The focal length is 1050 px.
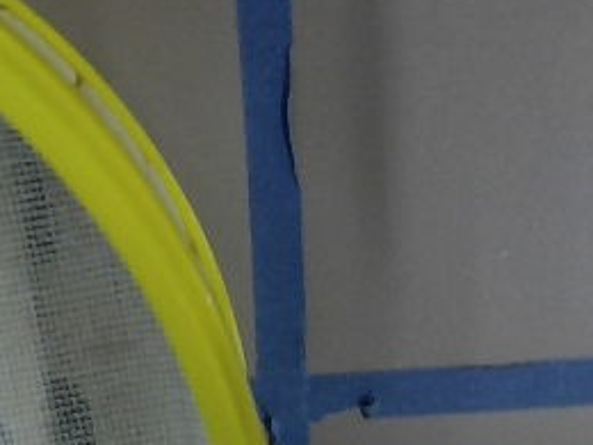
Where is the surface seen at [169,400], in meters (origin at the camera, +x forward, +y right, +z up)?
(0.175, -0.021, -0.030)

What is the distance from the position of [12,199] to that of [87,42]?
0.036 metres

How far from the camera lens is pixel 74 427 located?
0.580 feet

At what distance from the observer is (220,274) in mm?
199

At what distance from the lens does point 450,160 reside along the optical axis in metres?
0.202

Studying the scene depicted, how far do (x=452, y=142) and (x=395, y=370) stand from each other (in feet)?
0.149

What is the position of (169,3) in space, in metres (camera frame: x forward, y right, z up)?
(0.186, -0.022, 0.039)

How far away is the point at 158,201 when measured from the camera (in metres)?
0.136

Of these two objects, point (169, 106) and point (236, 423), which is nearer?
point (236, 423)

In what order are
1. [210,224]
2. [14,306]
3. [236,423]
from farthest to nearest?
1. [210,224]
2. [14,306]
3. [236,423]

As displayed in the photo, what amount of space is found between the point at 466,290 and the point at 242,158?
0.050 metres

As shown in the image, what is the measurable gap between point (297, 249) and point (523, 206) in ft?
0.141

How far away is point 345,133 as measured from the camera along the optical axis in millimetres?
197

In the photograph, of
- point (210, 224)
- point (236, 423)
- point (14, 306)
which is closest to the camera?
point (236, 423)

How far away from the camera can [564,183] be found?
0.678ft

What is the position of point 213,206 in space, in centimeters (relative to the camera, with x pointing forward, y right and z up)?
(19.6, -1.5, 0.3)

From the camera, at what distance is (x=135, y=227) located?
0.131 meters

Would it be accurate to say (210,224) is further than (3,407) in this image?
Yes

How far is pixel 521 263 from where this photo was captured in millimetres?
209

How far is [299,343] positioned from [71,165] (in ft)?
0.290

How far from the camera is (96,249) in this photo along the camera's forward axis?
0.555ft

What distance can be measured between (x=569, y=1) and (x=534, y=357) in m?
0.068

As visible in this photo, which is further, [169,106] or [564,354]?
[564,354]
